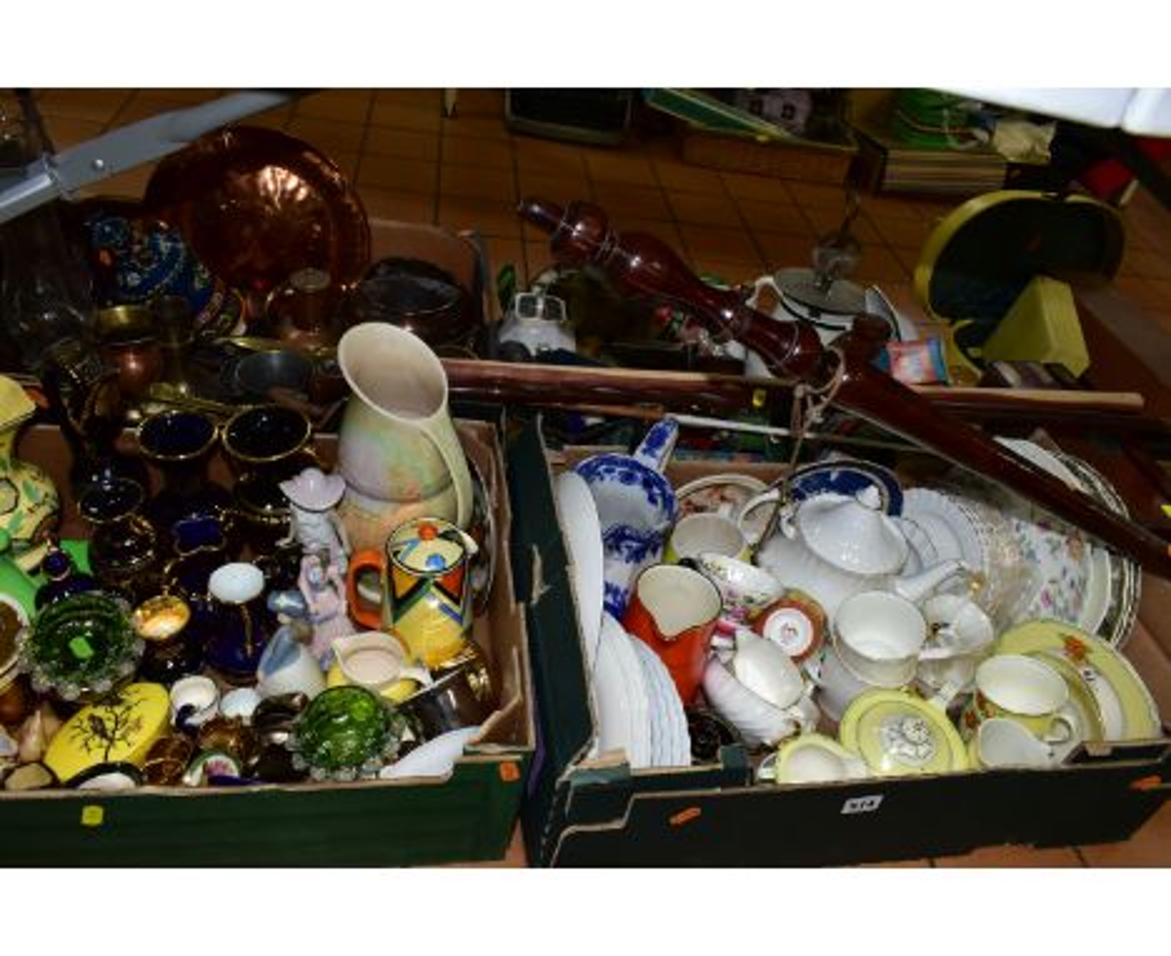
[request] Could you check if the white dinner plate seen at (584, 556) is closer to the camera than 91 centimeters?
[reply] No
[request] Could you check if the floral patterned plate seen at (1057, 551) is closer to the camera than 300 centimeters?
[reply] Yes
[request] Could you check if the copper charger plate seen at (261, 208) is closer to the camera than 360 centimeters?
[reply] Yes
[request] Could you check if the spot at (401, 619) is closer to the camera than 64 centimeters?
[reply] No
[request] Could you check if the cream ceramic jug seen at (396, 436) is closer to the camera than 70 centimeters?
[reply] No
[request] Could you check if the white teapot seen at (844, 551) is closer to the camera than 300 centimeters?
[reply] Yes
